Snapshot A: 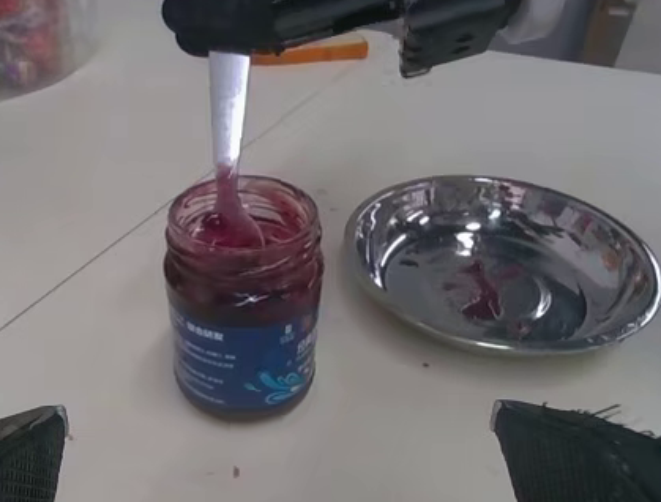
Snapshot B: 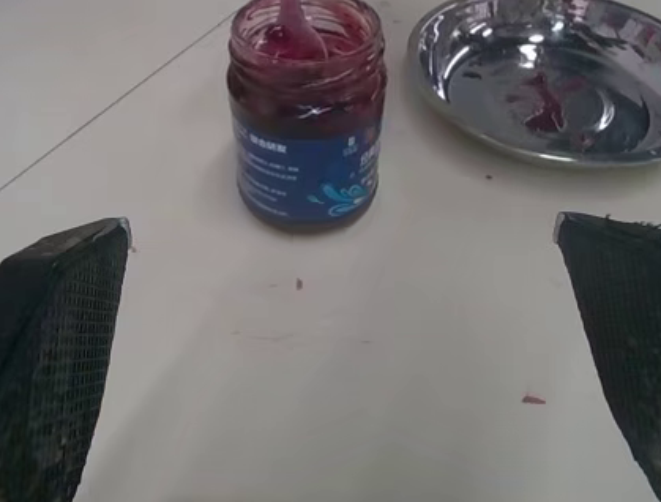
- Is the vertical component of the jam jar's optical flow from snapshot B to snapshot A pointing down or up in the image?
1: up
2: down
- 2
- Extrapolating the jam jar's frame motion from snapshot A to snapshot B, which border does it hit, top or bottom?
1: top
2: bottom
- 1
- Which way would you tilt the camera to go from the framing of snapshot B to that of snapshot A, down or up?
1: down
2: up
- 2
